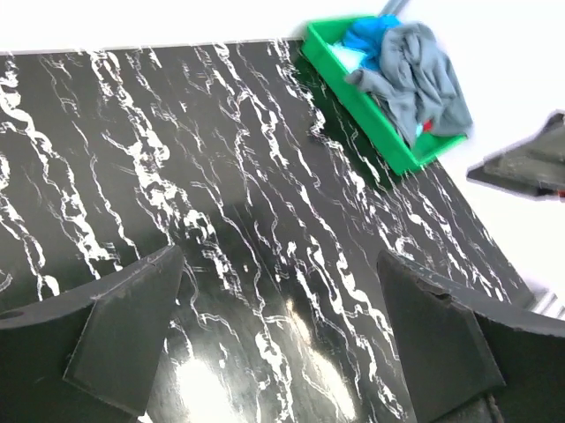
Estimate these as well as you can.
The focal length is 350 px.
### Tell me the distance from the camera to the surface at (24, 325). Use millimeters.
Around 62 millimeters.

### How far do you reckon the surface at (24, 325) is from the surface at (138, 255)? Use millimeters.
Estimated: 390 millimeters.

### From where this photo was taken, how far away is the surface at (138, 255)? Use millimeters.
The surface at (138, 255) sits about 427 millimeters away.

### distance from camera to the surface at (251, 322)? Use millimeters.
449 millimeters or so.

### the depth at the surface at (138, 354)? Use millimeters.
107 millimeters.

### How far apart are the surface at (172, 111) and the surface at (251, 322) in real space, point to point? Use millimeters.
Around 344 millimeters.

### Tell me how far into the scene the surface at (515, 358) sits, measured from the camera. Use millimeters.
Roughly 62 millimeters.

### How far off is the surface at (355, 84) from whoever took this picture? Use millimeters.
Its depth is about 642 millimeters.

